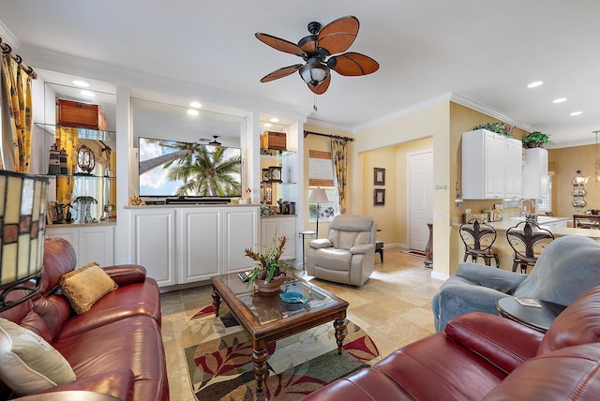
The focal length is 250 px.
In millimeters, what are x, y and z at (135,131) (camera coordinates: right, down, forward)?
(-2289, -958, 3504)

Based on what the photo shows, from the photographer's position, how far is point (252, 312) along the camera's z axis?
1856 mm

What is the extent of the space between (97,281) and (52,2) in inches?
88.8

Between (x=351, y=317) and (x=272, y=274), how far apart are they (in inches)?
43.0

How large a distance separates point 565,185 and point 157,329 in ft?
33.1

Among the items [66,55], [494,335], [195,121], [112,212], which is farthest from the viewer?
[195,121]

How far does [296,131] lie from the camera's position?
4453mm

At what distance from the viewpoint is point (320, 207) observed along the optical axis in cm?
530

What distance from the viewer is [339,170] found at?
5344mm

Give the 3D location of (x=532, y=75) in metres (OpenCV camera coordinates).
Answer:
(2.91, -1.57, 3.16)

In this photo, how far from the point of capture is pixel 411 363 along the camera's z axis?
3.89 feet

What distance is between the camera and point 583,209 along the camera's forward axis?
266 inches

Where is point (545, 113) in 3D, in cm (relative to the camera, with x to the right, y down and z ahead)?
(449, -159, 461)

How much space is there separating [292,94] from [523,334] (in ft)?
11.8

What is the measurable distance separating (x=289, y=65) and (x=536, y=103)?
4.15 meters

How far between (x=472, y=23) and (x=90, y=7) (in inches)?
129

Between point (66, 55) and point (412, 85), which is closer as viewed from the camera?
point (66, 55)

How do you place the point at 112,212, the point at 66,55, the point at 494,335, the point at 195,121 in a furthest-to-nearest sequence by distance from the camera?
the point at 195,121
the point at 112,212
the point at 66,55
the point at 494,335

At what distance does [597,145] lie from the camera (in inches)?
259

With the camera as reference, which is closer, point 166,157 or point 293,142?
point 166,157

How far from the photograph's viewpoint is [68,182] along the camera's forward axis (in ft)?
10.0

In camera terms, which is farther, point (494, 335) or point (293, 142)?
point (293, 142)

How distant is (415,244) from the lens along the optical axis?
604 centimetres
